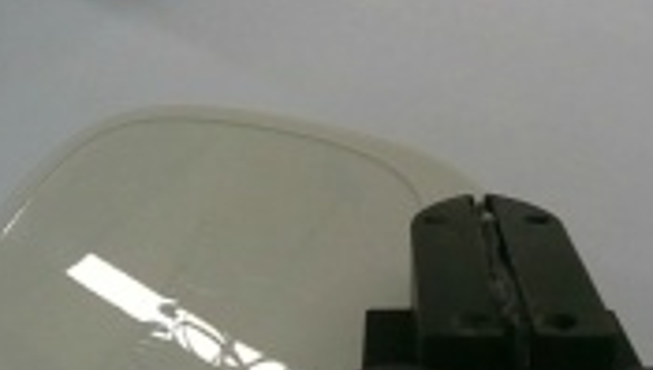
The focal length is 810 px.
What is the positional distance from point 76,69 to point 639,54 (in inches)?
8.78

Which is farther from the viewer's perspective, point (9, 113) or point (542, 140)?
point (9, 113)

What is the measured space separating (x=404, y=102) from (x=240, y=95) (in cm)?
6.4

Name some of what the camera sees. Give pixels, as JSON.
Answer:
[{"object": "lid", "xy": [162, 312]}]

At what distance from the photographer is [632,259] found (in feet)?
0.809

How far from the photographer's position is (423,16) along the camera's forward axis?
1.080ft

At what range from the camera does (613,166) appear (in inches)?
10.63

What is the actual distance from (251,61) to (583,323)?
0.261 metres

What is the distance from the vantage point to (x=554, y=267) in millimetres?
93

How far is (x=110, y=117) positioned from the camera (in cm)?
32.0

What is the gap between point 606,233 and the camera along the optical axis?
0.254 metres

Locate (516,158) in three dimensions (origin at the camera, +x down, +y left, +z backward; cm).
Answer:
(-0.9, -6.7, -27.8)

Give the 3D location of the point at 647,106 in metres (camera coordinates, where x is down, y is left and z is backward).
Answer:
(-0.028, -0.116, -0.284)

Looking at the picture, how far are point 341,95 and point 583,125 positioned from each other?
91mm

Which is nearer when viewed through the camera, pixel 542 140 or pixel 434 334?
pixel 434 334

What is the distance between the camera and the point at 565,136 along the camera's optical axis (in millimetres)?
281

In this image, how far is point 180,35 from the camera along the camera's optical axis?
0.344 metres

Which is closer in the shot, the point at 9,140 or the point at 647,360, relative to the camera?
the point at 647,360
